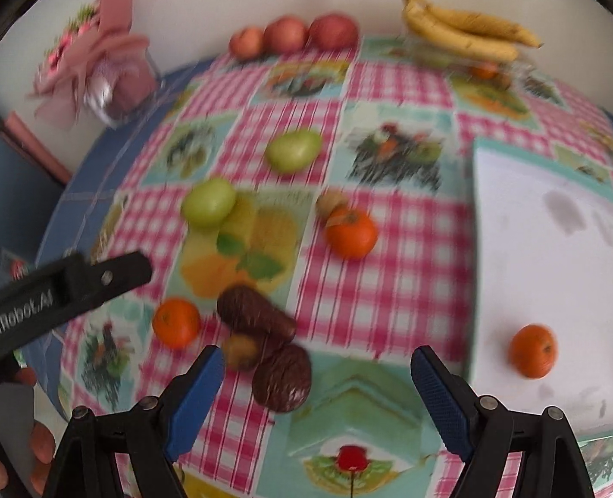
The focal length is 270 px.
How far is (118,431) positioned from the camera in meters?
0.049

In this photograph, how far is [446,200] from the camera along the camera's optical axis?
0.190 meters

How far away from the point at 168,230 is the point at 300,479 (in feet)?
0.803

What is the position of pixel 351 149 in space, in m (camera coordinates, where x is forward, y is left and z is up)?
(0.231, -0.040, 0.093)

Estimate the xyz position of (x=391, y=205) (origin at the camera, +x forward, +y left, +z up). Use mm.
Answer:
(198, -66, 35)

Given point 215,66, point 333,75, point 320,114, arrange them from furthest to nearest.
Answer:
1. point 215,66
2. point 333,75
3. point 320,114

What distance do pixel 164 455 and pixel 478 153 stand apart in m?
0.273

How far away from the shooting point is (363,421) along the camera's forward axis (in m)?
0.137

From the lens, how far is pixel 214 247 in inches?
8.52

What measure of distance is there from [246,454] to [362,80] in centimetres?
38.9

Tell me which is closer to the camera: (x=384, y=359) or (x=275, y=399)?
(x=275, y=399)

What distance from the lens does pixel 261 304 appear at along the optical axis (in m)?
0.160

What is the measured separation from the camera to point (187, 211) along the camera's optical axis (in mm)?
202

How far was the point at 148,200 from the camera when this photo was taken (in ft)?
0.884

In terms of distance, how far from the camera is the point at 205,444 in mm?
143

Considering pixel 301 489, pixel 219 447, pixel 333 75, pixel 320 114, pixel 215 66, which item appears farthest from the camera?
pixel 215 66

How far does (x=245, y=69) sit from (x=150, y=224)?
29.3 centimetres

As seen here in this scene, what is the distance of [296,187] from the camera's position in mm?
225

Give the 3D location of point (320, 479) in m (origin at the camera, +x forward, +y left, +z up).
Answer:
(0.122, -0.007, -0.147)

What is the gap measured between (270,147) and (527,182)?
0.773 ft

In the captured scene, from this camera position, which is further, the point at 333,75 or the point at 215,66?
the point at 215,66

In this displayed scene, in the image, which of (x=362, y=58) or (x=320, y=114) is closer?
(x=320, y=114)

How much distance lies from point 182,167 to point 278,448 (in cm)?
29.5
